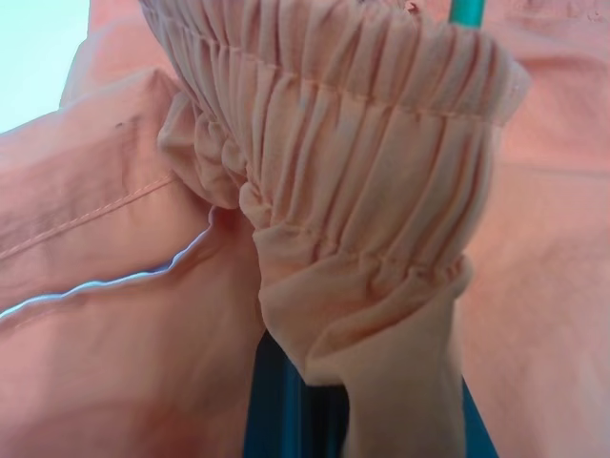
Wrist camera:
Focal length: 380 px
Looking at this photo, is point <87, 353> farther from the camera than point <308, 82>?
yep
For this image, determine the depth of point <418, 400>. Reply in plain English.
The distance between the lens and point <418, 400> is 7.1 cm.
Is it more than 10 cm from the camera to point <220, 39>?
nope
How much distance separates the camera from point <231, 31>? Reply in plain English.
Point <231, 31> sits 6.2 cm from the camera.
